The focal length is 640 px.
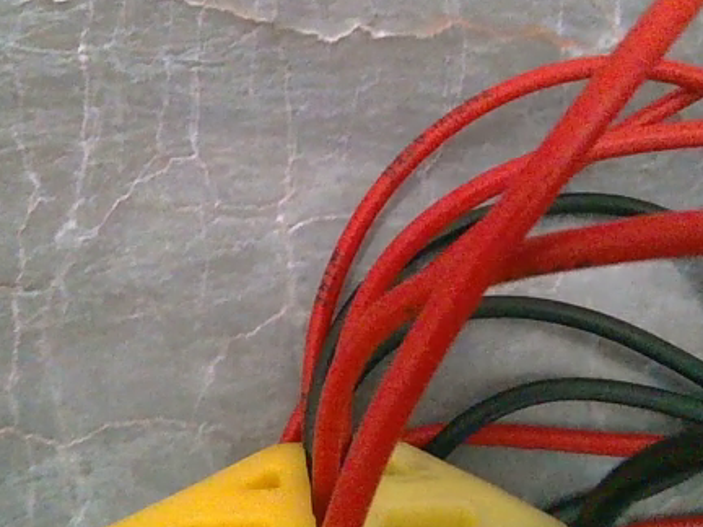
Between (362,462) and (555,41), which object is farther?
(555,41)

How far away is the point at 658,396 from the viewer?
3.65 inches

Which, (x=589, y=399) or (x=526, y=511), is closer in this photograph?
(x=526, y=511)

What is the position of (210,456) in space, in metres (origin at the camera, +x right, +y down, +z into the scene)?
(-0.022, 0.030, 0.099)

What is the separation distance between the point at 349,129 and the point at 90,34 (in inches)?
1.92

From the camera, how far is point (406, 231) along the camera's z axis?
95 millimetres

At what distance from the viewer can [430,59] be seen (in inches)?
4.15

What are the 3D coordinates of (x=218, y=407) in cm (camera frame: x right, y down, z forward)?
(-2.1, 2.2, 10.0)

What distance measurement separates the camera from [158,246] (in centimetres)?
10.3

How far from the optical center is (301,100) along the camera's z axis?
0.346ft

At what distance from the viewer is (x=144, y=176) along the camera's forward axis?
0.105 meters

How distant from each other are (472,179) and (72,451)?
75 mm

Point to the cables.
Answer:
[534,254]

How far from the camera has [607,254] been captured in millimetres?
48

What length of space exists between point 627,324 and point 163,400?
7.1 cm

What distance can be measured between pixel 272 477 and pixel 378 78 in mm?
64

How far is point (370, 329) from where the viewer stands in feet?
0.213
